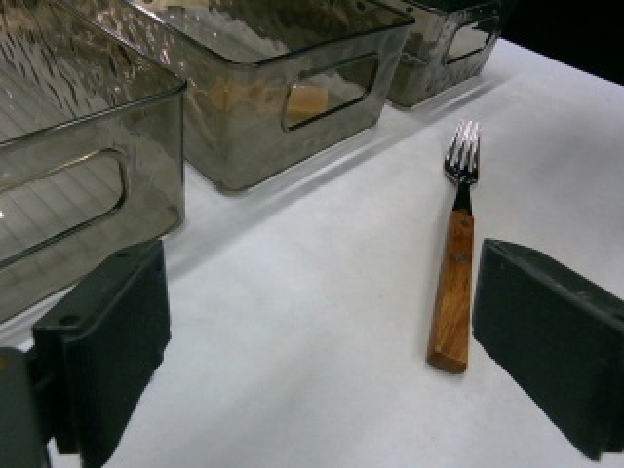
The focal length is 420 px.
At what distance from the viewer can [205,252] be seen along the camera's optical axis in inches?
8.08

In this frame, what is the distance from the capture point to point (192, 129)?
23.1 cm

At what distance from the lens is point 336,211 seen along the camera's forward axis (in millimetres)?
246

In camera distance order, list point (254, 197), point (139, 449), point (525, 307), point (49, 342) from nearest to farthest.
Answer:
1. point (49, 342)
2. point (525, 307)
3. point (139, 449)
4. point (254, 197)

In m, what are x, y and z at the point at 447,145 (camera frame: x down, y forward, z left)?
(-0.067, 0.325, -0.102)

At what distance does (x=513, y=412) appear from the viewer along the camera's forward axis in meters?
0.177

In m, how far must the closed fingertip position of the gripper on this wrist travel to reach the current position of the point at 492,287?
0.041

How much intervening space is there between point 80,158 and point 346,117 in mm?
179

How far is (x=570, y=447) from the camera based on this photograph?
0.560 ft

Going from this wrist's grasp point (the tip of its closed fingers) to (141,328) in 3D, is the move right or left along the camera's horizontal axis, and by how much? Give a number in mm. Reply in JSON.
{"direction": "left", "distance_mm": 35}

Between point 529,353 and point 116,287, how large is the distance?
0.081 metres

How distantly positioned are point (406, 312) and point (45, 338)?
16.7 centimetres

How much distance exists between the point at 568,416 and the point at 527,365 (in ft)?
0.037

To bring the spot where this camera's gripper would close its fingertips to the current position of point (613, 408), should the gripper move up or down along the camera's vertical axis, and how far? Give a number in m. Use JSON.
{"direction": "down", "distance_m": 0.021}

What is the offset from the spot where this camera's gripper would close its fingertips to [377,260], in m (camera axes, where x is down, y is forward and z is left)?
(0.006, 0.110, -0.031)

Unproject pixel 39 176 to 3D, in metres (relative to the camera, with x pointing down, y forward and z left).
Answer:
(-0.019, 0.134, 0.090)

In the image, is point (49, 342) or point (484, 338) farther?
point (484, 338)

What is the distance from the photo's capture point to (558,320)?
0.079 metres

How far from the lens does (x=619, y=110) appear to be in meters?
0.431

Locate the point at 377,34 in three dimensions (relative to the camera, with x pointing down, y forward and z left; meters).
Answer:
(-0.116, 0.247, -0.038)

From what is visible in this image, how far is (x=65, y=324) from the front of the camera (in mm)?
63

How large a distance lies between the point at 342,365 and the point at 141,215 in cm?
10.9

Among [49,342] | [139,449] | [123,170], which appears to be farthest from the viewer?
[123,170]

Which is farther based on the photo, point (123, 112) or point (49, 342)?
point (123, 112)

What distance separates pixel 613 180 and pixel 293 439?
31.5 centimetres

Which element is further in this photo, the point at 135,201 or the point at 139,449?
the point at 135,201

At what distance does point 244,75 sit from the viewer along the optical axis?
187 mm
